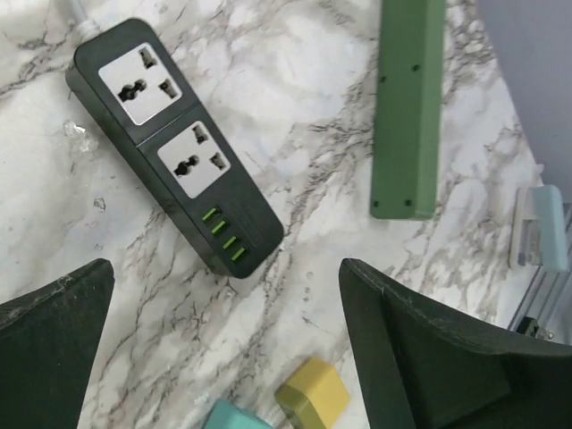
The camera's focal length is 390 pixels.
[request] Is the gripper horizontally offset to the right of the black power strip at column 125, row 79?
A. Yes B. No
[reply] A. Yes
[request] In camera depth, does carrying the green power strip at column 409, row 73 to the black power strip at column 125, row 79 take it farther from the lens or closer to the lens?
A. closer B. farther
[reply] A. closer
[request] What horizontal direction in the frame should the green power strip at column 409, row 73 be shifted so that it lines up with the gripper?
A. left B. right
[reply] A. left
